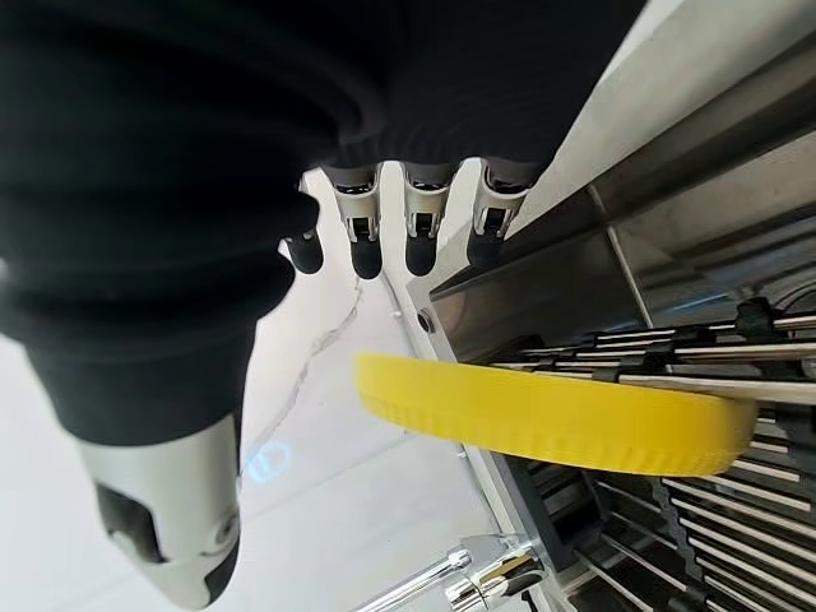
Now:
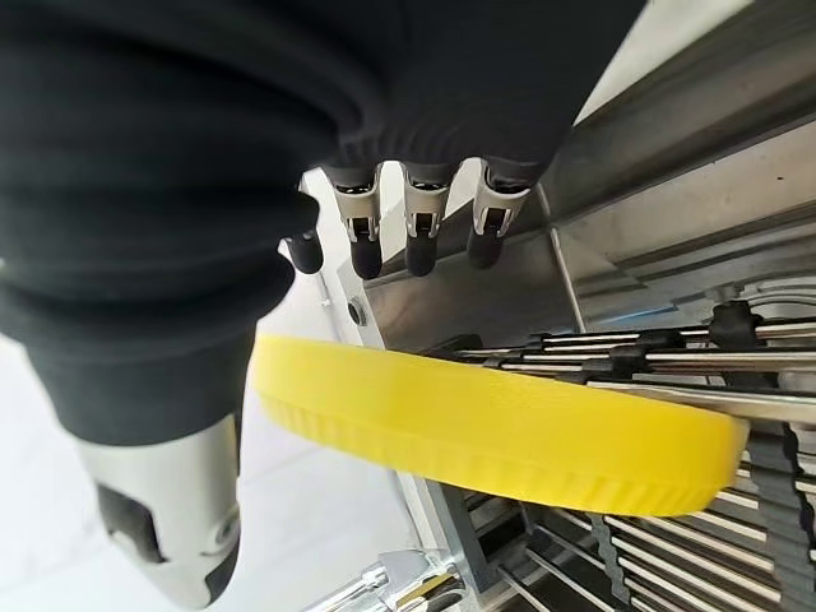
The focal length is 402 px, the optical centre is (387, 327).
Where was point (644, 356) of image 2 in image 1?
[673, 351]
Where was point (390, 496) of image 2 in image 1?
[469, 487]
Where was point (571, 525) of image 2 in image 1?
[646, 512]
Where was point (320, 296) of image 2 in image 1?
[392, 307]
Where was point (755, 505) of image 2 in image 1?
[796, 478]
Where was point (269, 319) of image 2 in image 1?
[354, 330]
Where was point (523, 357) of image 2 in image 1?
[575, 355]
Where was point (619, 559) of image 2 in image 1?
[689, 538]
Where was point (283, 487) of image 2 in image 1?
[373, 476]
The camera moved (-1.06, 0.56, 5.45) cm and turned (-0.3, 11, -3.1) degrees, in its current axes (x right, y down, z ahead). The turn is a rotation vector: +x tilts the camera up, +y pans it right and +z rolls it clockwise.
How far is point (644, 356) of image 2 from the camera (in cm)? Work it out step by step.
Same point in image 1: (673, 351)
Lens distortion: small
With the camera's turn undone = (673, 351) rotated by (0.3, -11, 3.1) degrees = (568, 358)
Parallax in x = 568 − 644 = -76 px
Pixels from centre = 568 − 387 = 181 px
Depth = (focal length × move right − pixels from centre × move ahead) ÷ parallax = (402 × (-1.06) − 181 × 5.45) ÷ (-76) = (-426.12 − 986.45) ÷ (-76) = -1412.57 ÷ (-76) = 18.6 cm
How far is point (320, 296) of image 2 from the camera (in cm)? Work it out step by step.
Same point in image 1: (392, 307)
Lens distortion: small
With the camera's turn undone = (392, 307) rotated by (0.3, -11, 3.1) degrees = (315, 303)
Parallax in y = 303 − 296 = 7 px, too small to triangulate
Estimated depth ≈ 47.0 cm
